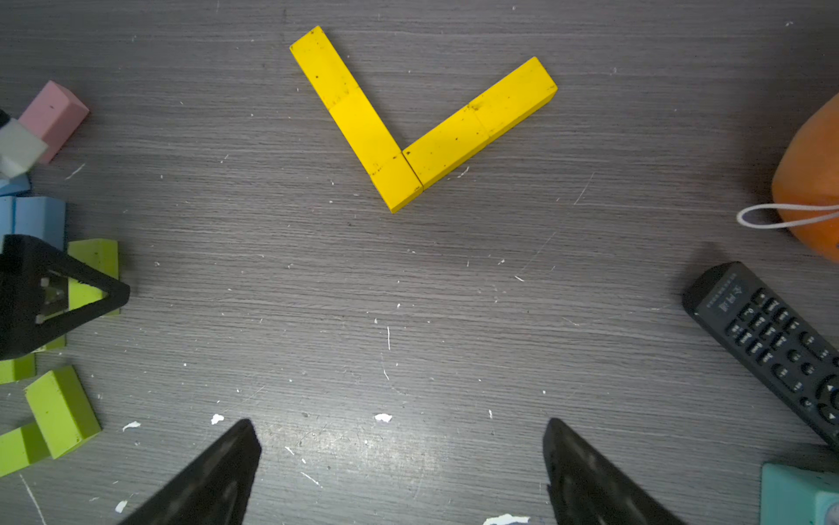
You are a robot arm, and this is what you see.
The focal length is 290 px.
What is the depth gap between the gripper fingertips and the lime green block near (x=71, y=416), along the approach direction only in cm?
Approximately 9.3 centimetres
what sideways move puts the gripper in line with the lime green block near (x=71, y=416) in cm?
Left 26.9 centimetres
